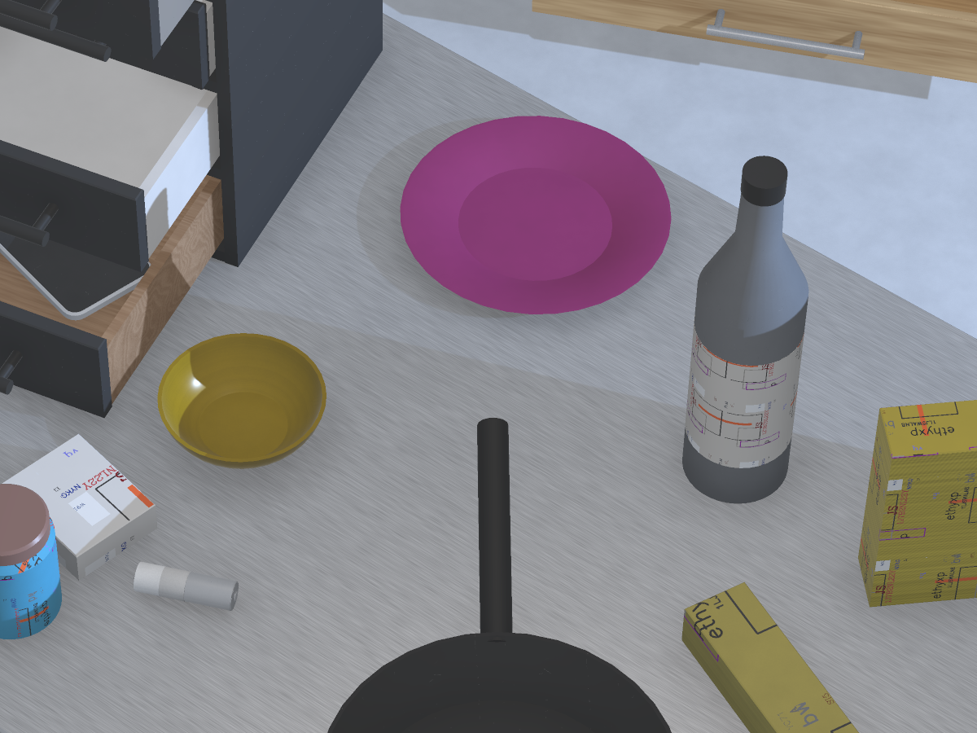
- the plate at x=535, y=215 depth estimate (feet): 10
